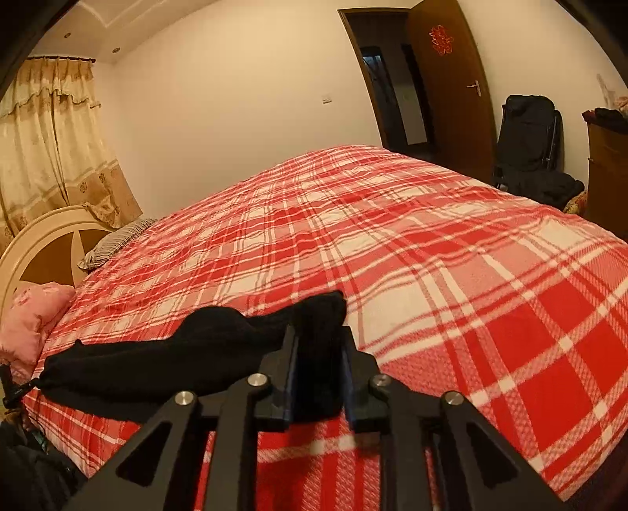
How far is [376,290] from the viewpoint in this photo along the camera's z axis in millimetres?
184

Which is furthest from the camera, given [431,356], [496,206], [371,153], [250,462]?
[371,153]

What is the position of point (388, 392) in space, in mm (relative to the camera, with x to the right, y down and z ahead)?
(24, 40, 69)

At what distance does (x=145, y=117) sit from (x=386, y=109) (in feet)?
10.949

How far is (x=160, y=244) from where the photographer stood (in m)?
0.796

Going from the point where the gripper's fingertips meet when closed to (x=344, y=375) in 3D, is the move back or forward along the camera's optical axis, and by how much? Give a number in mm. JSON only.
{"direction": "back", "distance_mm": 45}

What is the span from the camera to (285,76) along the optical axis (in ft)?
5.737

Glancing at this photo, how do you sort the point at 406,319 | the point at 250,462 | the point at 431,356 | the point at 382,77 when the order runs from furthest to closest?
the point at 382,77
the point at 406,319
the point at 431,356
the point at 250,462

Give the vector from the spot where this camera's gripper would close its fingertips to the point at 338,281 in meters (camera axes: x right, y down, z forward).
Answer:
(0.021, -0.026, 0.105)

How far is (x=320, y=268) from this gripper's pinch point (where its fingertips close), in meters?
0.159

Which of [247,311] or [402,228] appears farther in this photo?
[402,228]

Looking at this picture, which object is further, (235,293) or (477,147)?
(477,147)

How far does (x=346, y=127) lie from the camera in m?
2.087

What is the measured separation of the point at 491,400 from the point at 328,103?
2.516 meters

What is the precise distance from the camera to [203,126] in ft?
6.145

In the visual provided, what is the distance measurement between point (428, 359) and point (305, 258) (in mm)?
248

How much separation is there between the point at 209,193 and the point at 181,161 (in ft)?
1.544

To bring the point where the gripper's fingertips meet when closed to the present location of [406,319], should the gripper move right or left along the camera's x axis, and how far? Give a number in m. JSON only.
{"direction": "right", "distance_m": 0.054}

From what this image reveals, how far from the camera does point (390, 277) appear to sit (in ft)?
0.627

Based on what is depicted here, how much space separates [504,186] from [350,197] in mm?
1725

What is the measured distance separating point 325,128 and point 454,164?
1512 mm

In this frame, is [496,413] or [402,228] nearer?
[496,413]

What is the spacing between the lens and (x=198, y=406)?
0.211 ft

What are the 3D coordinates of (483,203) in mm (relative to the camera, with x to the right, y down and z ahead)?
(245, -97, 281)

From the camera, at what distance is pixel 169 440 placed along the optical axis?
4.6 centimetres

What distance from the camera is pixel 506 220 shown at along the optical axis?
0.192 metres

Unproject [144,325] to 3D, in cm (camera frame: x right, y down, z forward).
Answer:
(-30.6, 9.8, 34.4)
